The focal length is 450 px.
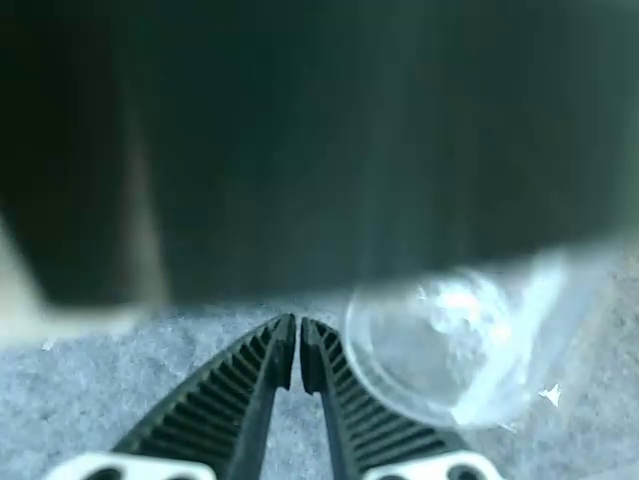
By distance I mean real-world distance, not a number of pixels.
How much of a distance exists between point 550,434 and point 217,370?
17.9cm

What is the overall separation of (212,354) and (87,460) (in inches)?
5.26

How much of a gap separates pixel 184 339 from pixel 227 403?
122 millimetres

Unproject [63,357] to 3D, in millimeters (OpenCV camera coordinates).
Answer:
(-113, 49, 191)

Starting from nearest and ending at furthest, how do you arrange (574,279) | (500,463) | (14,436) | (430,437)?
(430,437) → (14,436) → (500,463) → (574,279)

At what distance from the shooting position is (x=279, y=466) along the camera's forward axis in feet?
0.596

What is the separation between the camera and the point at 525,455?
0.202 meters

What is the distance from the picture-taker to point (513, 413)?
0.214 metres

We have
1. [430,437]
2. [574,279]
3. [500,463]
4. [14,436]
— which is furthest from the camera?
[574,279]

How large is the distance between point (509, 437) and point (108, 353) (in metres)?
0.182

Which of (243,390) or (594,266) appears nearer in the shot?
(243,390)

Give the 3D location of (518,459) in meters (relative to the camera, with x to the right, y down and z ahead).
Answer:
(0.083, 0.097, 0.200)

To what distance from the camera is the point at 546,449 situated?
0.205 metres

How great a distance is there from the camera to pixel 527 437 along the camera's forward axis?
0.207 m

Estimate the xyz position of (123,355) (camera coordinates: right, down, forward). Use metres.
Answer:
(-0.090, 0.050, 0.196)

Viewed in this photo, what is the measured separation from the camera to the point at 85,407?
181mm

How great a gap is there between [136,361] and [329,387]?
0.428 feet

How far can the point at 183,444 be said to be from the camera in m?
0.081

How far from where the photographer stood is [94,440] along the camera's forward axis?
0.175 m

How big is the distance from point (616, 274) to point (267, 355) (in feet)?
0.843

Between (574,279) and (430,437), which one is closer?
(430,437)

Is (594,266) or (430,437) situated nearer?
(430,437)

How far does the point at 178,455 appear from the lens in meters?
0.079
